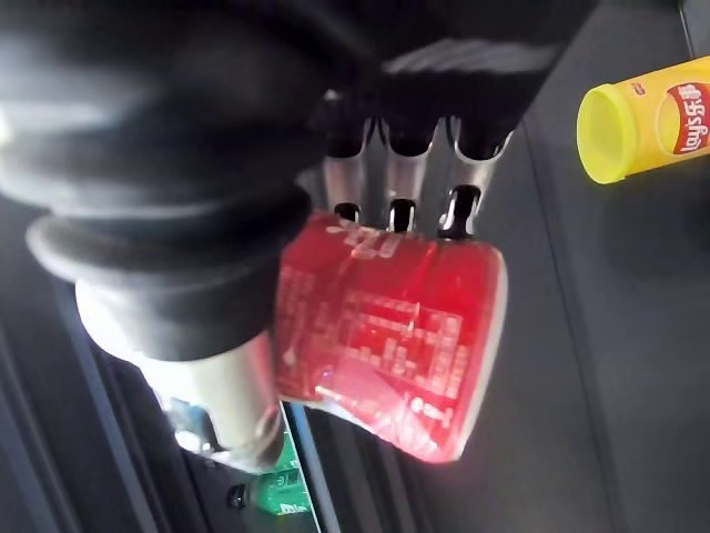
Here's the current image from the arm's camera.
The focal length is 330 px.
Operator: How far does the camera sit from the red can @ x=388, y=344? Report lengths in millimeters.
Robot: around 90mm
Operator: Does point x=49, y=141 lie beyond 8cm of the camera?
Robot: no
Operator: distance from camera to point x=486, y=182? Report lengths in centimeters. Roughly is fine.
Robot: around 12cm
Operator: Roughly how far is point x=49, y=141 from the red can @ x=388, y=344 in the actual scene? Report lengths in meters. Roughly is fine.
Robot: around 0.08m
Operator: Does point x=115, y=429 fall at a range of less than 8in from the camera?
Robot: no
